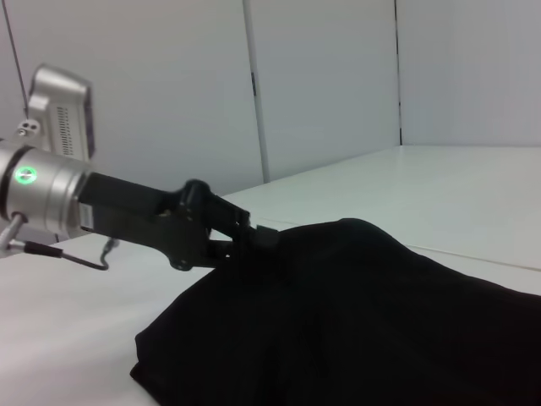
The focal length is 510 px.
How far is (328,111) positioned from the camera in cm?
107.2

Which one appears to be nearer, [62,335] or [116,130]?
[62,335]

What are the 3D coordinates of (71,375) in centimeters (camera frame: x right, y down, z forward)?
(-14.9, 12.5, 37.7)

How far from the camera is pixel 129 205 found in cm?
35.0

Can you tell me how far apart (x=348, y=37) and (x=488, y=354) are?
2.827 ft

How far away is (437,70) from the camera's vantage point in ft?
3.565

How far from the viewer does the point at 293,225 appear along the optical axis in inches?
26.82

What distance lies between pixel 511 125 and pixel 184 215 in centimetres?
84.8

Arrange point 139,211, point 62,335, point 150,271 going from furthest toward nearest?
point 150,271
point 62,335
point 139,211

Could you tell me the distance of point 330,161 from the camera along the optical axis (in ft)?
3.605

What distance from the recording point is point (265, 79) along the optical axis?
0.980m

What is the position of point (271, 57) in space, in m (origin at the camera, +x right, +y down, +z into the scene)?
(-0.007, -0.280, 0.979)

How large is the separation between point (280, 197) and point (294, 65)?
0.992 ft

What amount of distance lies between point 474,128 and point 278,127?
405 mm

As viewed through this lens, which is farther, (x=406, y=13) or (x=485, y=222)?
(x=406, y=13)

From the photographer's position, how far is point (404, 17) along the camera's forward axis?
1.110 meters

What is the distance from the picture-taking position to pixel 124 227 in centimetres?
35.7

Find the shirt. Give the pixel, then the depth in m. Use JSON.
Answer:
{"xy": [364, 312], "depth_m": 0.383}
